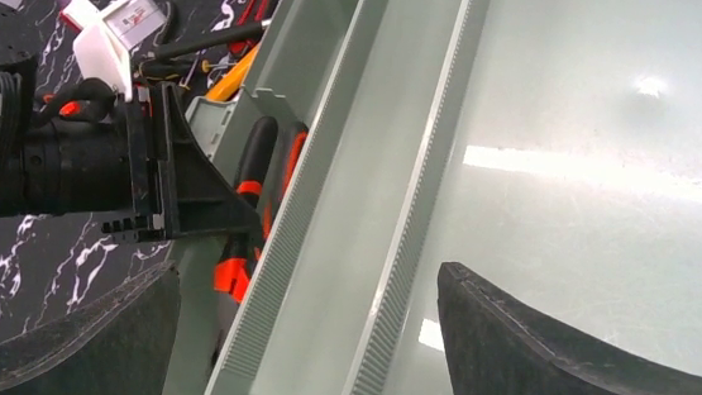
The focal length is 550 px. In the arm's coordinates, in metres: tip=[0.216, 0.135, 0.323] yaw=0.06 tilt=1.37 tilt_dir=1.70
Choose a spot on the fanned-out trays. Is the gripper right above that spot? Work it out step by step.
Fanned-out trays: at (586, 147)
Spot straight below the gripper: (389, 355)
Offset right in the picture ≈ 0.098 m
Offset up in the picture ≈ 0.086 m
Picture right, in the arm's axes = (cos(yaw), sin(yaw)) = (cos(0.06), sin(0.06)) = (0.998, 0.060)
Picture up, in the arm's axes = (-sin(yaw), cos(yaw)) = (-0.060, 0.998)
Move = offset right × picture right + offset up × picture up = 0.098 × (0.998, 0.060) + 0.086 × (-0.060, 0.998) = (0.093, 0.092) m
New position = tip + move = (0.216, 0.135) + (0.093, 0.092) = (0.309, 0.227) m
Distance to move = √(0.093² + 0.092²) = 0.131 m
Lined up (within 0.02 m)? 0.131 ≥ 0.02, so no
